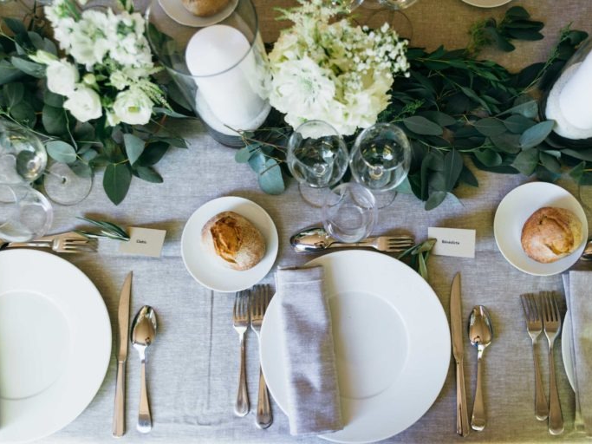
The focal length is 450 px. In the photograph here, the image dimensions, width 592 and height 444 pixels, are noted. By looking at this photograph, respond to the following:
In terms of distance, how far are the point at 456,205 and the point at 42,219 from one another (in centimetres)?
93

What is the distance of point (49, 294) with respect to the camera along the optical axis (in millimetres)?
963

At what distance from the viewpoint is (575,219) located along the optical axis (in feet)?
3.04

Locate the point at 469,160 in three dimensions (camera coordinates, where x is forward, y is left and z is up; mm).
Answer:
(1028, -396, 140)

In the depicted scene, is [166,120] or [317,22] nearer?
[317,22]

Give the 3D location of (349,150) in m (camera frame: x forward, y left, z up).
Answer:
(0.99, -0.12, 0.16)

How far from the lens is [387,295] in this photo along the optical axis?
37.0 inches

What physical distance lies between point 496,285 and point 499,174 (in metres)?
0.25

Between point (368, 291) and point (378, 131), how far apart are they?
1.08 ft

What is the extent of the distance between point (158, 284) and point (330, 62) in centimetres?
60

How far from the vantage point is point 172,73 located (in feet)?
2.73

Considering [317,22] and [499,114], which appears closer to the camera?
[317,22]

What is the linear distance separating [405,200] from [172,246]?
0.53 m

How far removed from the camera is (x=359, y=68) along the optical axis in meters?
0.70

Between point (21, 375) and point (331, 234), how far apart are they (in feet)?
2.32

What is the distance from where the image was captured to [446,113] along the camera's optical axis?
102 cm

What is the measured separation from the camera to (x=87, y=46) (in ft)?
2.22

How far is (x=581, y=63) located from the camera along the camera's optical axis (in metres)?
0.91

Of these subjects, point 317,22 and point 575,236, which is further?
point 575,236

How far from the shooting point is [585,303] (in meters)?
0.91

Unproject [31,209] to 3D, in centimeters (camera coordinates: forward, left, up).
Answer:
(102, 60, 3)
